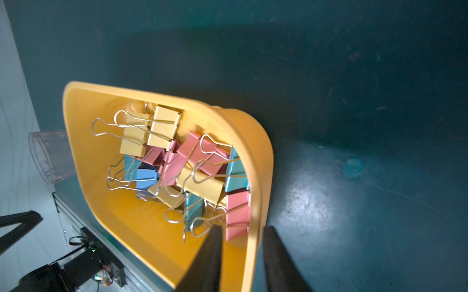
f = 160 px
> Nearest to the fingers out of the pink clip near 210,169 and the yellow clip near 164,114?
the pink clip
